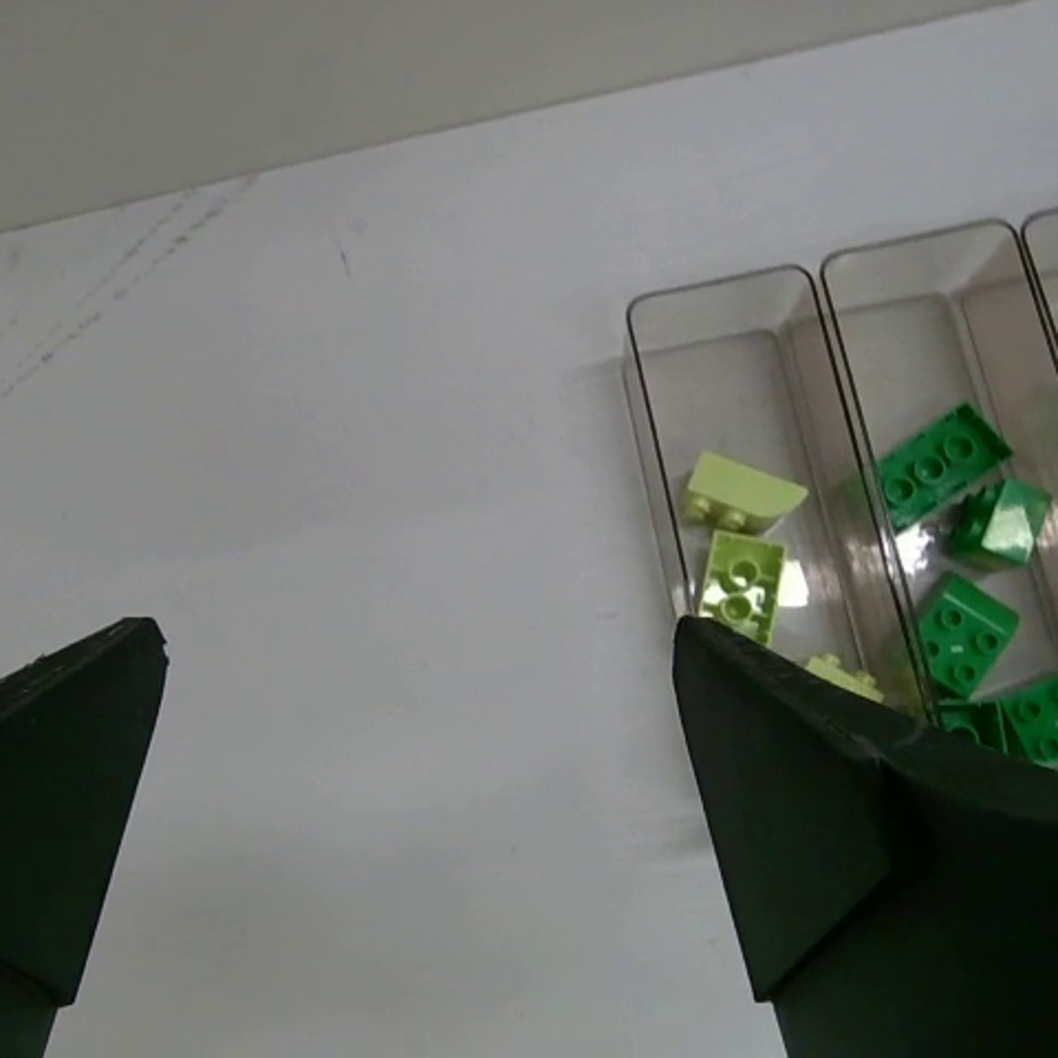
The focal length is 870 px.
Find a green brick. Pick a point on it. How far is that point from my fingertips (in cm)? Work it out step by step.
Where the fingertips would meet: pixel (410, 635), depth ≈ 14.9 cm
Green brick: pixel (946, 457), depth ≈ 37.6 cm
Ahead = object depth - fingertip depth = 37.6 - 14.9 = 22.7 cm
Right of the fingertips ≈ 22.6 cm
Down from the fingertips ≈ -5.3 cm
Straight-line distance = √(ahead² + right² + down²) = √(22.7² + 22.6² + (-5.3)²) = 32.5 cm
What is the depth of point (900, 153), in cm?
42.0
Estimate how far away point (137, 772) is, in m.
0.141
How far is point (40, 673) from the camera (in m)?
0.116
